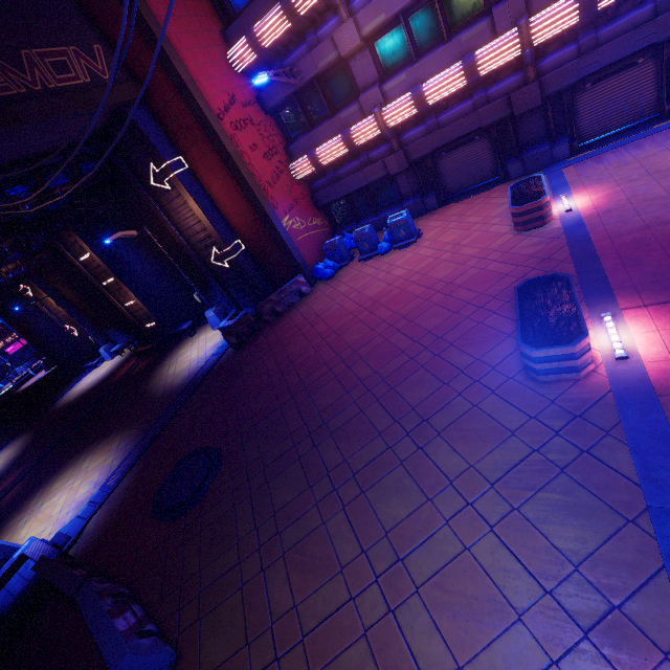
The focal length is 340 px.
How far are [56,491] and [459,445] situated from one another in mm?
14702

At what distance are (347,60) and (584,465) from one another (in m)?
15.7

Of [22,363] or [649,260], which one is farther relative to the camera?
[22,363]

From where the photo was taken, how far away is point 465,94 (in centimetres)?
1275

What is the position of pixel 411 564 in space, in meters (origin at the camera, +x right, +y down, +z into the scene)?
(1.11, 3.32, 4.84)

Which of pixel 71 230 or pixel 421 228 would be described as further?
pixel 71 230

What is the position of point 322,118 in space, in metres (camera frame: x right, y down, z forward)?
(-0.54, -9.69, 15.02)

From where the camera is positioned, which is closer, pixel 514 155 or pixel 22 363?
pixel 514 155

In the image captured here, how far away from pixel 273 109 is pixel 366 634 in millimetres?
18154

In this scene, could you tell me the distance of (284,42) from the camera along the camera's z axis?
526 inches

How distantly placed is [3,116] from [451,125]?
14.2m

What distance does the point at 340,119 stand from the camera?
1432 cm

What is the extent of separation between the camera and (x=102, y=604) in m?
5.98

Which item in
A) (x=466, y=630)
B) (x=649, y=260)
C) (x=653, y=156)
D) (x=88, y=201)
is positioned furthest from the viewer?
(x=88, y=201)

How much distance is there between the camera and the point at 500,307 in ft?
26.7

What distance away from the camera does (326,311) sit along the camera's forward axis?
42.2ft

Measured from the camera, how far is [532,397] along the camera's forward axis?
19.4 ft

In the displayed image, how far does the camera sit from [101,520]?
9562mm

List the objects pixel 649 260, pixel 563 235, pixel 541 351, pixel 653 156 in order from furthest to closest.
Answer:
pixel 653 156 → pixel 563 235 → pixel 649 260 → pixel 541 351

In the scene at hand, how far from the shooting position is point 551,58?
37.0ft

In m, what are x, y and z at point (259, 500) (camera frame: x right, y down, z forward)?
(-1.63, 3.57, 7.21)

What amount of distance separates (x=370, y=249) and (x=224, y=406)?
352 inches

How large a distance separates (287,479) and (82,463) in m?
10.9
